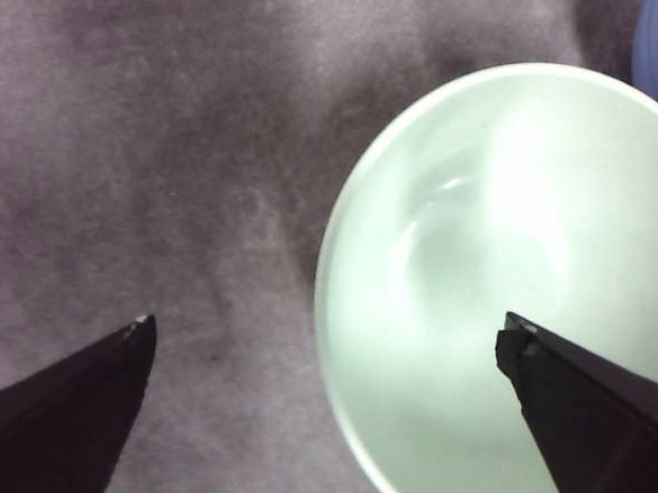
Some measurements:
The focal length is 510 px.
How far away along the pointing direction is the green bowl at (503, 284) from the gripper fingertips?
around 6.4 centimetres

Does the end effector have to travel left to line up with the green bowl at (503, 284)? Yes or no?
no

